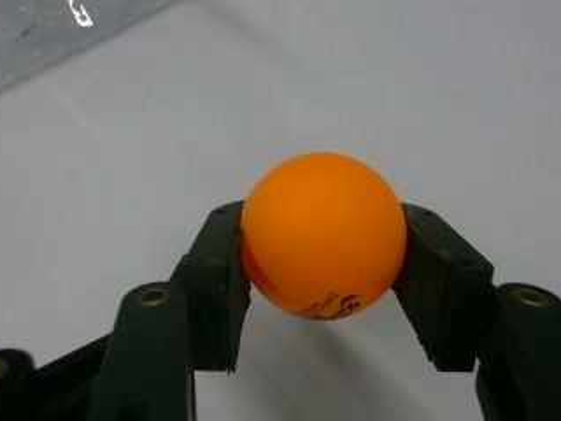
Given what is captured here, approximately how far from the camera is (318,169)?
77 millimetres

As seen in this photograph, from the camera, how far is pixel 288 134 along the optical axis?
0.18m

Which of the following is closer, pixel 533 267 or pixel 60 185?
pixel 533 267

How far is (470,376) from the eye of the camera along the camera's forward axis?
129mm

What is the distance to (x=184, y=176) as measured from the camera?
0.17 metres

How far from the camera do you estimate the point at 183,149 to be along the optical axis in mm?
178

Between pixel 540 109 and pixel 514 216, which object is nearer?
pixel 514 216

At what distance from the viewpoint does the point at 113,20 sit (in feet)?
0.73

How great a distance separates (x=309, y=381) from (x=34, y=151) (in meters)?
0.16

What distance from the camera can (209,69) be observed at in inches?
7.97

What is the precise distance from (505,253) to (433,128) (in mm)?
66

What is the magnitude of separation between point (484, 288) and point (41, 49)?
0.24 meters

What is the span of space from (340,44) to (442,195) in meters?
0.10

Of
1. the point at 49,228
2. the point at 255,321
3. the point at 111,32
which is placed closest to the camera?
the point at 255,321

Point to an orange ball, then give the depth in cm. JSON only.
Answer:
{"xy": [323, 235], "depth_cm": 7.1}

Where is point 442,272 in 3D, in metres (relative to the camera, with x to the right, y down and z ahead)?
(0.030, 0.012, 0.070)

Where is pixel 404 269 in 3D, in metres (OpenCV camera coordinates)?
(0.029, 0.014, 0.089)

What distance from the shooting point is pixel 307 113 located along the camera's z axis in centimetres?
18.7
